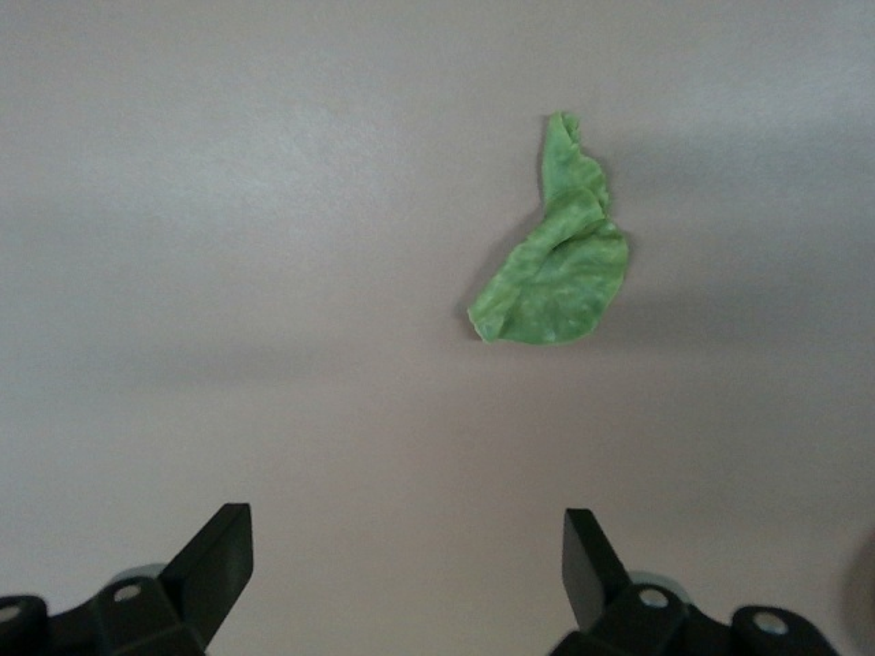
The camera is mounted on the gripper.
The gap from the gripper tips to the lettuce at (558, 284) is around 21.6 centimetres.
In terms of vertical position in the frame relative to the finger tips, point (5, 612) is further down.
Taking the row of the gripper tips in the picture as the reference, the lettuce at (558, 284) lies above it.
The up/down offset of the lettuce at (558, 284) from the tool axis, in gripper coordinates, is 7.8 centimetres up.
